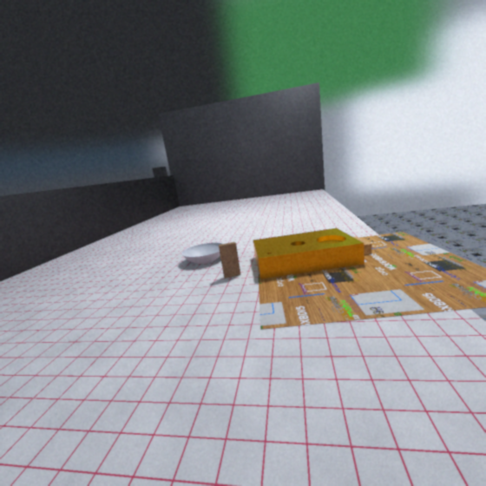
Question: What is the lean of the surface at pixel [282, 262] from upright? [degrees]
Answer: about 0°

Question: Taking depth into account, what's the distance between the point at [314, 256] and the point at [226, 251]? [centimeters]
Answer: about 16 cm

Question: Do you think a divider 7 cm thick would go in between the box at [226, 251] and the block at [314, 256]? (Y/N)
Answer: N

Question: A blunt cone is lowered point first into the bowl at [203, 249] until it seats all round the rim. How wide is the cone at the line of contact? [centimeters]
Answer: about 10 cm

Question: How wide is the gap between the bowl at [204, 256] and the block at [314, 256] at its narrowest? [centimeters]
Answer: about 7 cm

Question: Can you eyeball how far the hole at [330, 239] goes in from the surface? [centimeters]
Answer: about 1 cm

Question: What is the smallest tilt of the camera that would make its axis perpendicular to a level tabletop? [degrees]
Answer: about 74°

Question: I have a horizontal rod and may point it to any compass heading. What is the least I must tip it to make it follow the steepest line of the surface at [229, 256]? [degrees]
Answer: about 90°

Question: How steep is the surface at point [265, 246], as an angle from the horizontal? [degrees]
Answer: about 0°

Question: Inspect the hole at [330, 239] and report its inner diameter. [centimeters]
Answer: about 5 cm

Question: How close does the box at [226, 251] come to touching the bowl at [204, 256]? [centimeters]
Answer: about 8 cm

